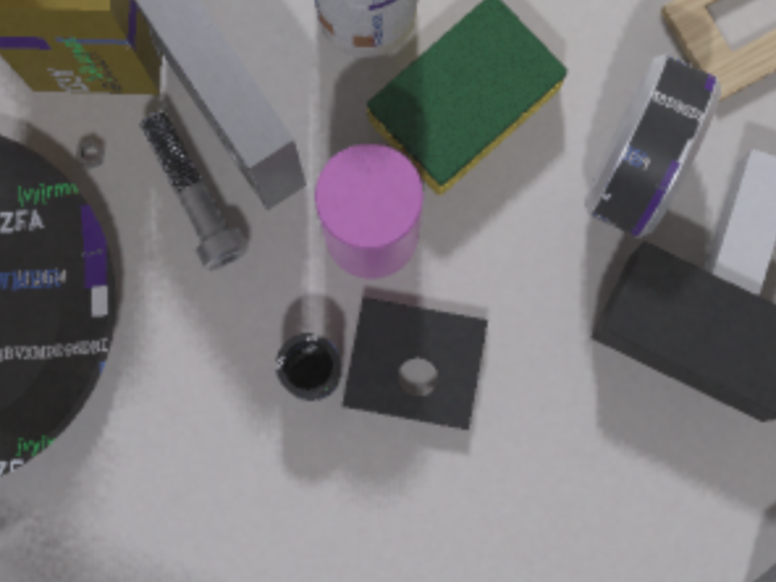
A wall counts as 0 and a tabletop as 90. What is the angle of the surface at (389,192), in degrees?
90
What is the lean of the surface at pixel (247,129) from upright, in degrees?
90
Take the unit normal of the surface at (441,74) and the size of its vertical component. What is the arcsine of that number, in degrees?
90
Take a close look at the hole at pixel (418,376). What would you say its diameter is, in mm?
20
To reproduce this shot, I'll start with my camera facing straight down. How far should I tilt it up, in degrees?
9
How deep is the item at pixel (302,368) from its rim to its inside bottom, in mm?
28
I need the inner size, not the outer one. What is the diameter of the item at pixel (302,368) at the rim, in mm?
24
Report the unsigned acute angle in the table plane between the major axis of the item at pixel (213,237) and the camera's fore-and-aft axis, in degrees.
27
